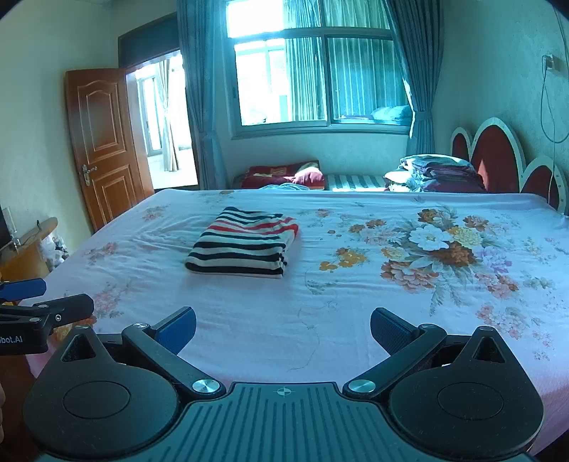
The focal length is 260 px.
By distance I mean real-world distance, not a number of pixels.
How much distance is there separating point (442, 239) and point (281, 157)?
1901mm

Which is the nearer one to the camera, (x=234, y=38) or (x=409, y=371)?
(x=409, y=371)

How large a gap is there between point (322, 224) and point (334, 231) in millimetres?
59

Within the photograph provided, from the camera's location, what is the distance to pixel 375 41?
5.746 feet

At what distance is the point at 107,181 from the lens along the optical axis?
2.122 metres

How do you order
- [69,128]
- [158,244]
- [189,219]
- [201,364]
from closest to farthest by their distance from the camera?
[201,364]
[158,244]
[189,219]
[69,128]

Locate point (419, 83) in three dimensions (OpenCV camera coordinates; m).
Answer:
(1.140, -1.370, 1.727)

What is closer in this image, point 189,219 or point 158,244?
point 158,244

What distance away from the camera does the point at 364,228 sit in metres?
0.726

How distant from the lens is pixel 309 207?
0.874 m

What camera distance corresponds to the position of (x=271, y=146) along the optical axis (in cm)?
228.0

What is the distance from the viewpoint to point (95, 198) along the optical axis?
2.010 meters

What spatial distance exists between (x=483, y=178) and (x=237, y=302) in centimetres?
190.2

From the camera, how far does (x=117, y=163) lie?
7.261 ft

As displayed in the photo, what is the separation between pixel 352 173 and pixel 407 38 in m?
1.391

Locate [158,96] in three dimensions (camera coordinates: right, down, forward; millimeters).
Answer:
(-2114, -2491, 3575)

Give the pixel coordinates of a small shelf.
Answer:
(28, 245)

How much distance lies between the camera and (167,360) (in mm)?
66

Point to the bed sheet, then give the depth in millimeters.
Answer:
[355,302], 462 millimeters
